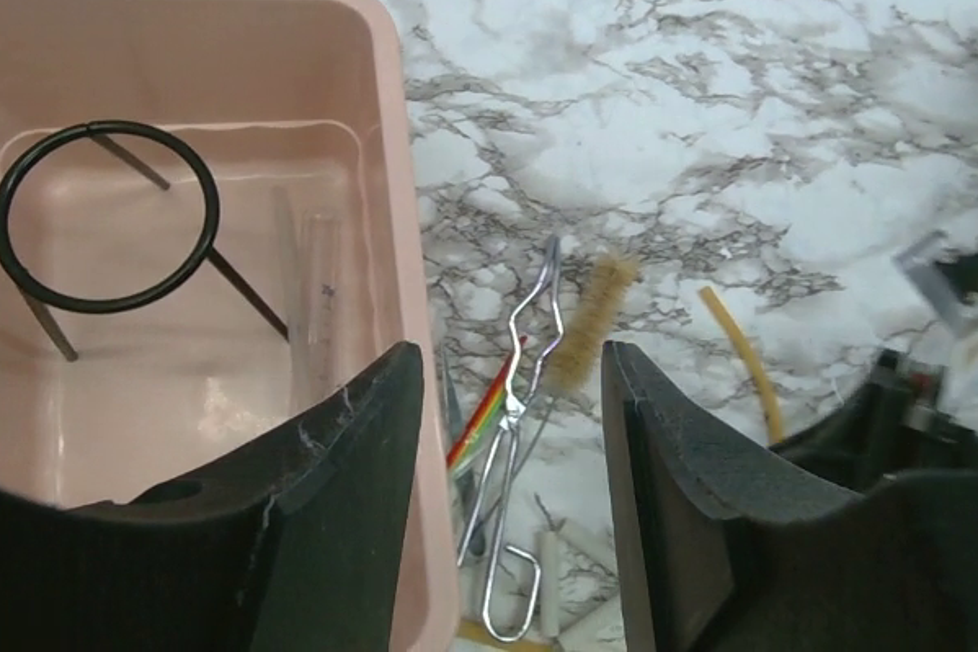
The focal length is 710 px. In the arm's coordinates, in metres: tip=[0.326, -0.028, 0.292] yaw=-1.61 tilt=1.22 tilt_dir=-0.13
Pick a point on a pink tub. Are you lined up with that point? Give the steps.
Pink tub: at (397, 193)
Spot straight below the gripper: (417, 460)
Offset right in the image ~ -0.024 m
Offset up in the image ~ 0.095 m
Image right, in the arm's axes = (cos(yaw), sin(yaw)) = (cos(-1.61), sin(-1.61)) = (-0.039, -0.999)
Image up, in the arm's axes = (-sin(yaw), cos(yaw)) = (0.999, -0.039)
Move = offset right * image right + offset up * image up = -0.024 * (-0.039, -0.999) + 0.095 * (0.999, -0.039) = (0.096, 0.020) m
Target = tip + move = (0.326, -0.028) + (0.096, 0.020) = (0.422, -0.008) m
Distance to move = sqrt(0.096**2 + 0.020**2) = 0.098 m
Lined up (within 0.02 m)? 0.098 >= 0.02, so no
